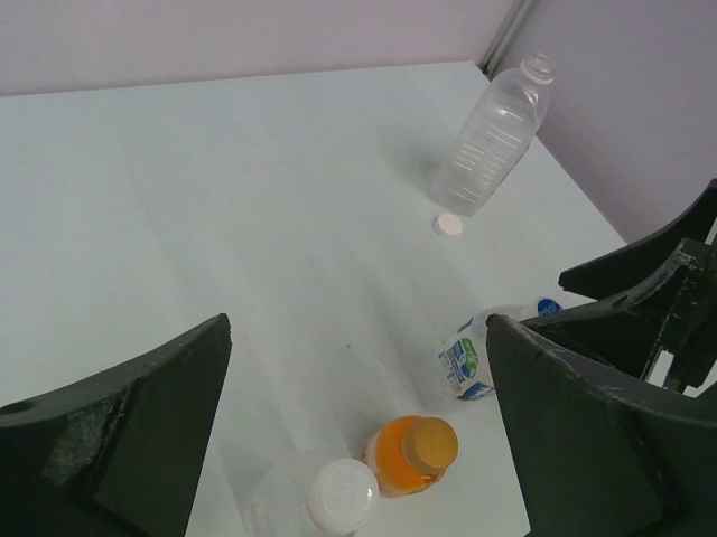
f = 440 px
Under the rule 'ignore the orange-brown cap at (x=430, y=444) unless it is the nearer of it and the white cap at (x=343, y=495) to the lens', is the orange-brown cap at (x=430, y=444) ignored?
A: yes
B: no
A: yes
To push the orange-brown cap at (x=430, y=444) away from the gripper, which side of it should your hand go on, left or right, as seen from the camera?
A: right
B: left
B: left
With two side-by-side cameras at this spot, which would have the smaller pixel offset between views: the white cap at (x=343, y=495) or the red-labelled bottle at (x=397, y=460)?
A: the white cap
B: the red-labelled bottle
B: the red-labelled bottle
